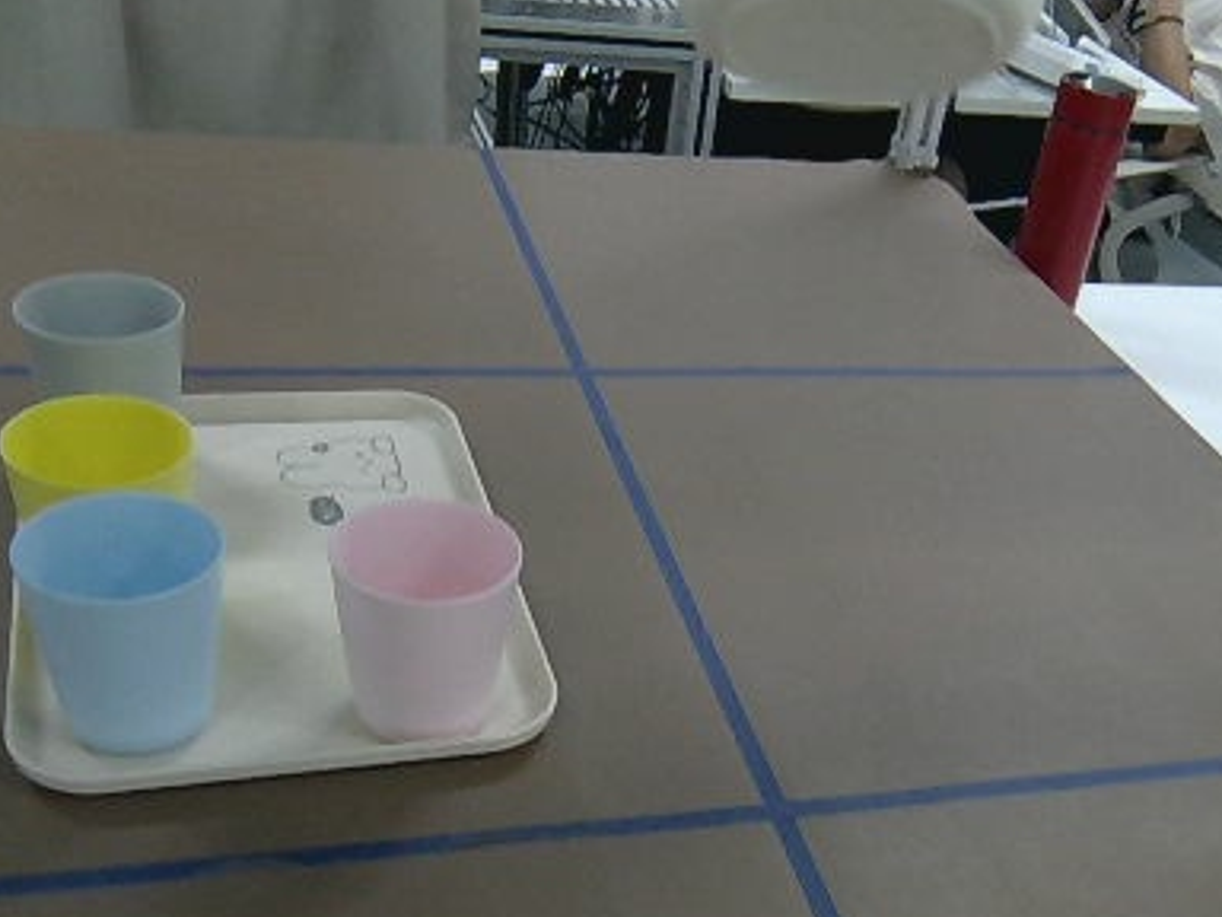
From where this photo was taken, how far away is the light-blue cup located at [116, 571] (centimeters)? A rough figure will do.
59 centimeters or so.
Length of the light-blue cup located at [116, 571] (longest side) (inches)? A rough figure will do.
Maybe 4 inches.
